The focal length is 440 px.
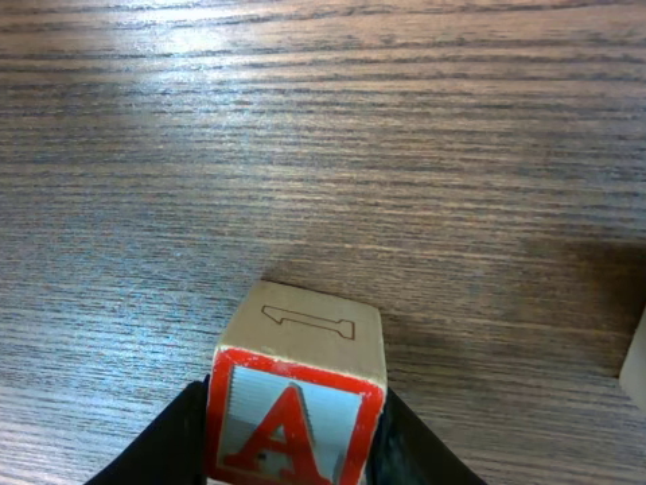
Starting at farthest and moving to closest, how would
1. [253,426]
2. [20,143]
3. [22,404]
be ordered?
[22,404]
[20,143]
[253,426]

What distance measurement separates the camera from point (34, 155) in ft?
0.328

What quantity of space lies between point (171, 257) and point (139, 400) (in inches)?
1.74

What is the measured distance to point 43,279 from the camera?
109mm

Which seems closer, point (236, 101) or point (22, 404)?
point (236, 101)

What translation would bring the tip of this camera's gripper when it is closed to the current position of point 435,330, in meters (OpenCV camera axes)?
(0.033, -0.015, 0.005)

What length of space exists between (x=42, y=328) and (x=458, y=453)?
113mm

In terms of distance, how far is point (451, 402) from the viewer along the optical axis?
10.4 cm

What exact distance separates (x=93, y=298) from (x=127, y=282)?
1.2 centimetres

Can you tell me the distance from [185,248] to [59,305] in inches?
1.63

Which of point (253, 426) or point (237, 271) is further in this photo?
point (237, 271)

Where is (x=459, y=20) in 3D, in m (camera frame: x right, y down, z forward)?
(0.025, -0.041, 0.082)

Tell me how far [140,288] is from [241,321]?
3.8cm

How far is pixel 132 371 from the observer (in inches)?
4.47

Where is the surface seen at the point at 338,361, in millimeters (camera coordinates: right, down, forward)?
(2, 21, 77)

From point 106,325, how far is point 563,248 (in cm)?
10.9

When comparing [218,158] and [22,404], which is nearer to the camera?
[218,158]

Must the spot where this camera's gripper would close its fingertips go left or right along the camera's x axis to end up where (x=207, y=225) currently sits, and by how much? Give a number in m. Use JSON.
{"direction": "left", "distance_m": 0.019}

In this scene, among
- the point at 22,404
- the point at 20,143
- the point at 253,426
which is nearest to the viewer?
the point at 253,426

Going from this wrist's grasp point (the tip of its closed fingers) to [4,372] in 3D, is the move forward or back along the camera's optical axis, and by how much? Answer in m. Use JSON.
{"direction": "forward", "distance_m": 0.025}

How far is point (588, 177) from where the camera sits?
8.7 centimetres

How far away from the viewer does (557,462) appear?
0.105 metres

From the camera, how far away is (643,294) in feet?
0.301

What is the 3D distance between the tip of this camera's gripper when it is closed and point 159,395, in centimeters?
4.2

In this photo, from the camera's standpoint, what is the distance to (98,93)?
9.4 centimetres

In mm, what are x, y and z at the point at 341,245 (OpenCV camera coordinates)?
(4, 1, 97)

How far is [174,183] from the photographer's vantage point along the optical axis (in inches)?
3.84
